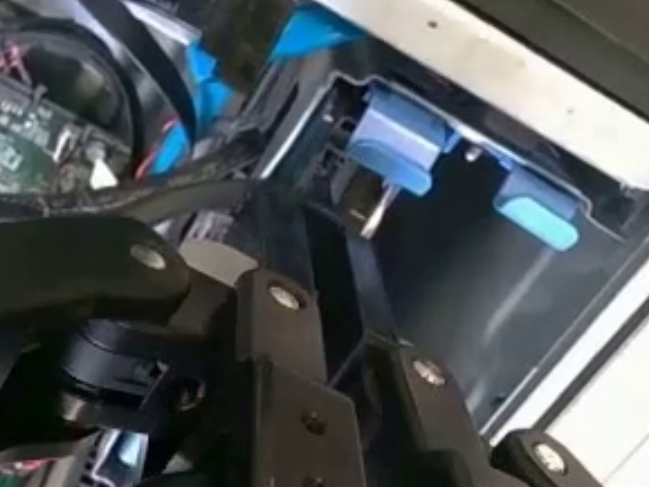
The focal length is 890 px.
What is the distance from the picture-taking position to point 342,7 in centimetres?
14.5

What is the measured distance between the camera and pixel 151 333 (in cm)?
10.6

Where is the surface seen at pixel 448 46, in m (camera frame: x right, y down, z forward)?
(0.020, -0.032, 0.148)

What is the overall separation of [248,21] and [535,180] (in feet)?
0.26

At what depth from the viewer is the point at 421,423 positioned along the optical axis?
11.4 centimetres

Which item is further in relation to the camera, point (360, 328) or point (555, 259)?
point (555, 259)

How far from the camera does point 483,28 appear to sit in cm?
14.7

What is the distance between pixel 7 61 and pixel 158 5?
19.3 centimetres

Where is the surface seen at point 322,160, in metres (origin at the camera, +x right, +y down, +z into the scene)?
(-0.001, -0.016, 0.175)

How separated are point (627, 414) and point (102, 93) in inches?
9.99

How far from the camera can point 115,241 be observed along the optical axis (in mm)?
112

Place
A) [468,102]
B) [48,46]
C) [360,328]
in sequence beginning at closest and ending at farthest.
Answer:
1. [360,328]
2. [468,102]
3. [48,46]

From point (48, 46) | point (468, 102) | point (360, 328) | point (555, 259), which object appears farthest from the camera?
point (48, 46)

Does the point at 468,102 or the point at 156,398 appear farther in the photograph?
the point at 468,102

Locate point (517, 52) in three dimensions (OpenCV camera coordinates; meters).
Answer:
(0.031, -0.031, 0.149)

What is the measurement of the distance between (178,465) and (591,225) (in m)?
0.10

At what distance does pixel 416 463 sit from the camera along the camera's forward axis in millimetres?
108

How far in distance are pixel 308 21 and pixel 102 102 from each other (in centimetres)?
17.6

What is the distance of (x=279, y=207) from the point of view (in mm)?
157

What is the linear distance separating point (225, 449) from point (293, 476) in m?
0.01

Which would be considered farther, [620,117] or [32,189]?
[32,189]

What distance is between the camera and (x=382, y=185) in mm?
178

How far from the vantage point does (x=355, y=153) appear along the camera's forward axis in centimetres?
16.5
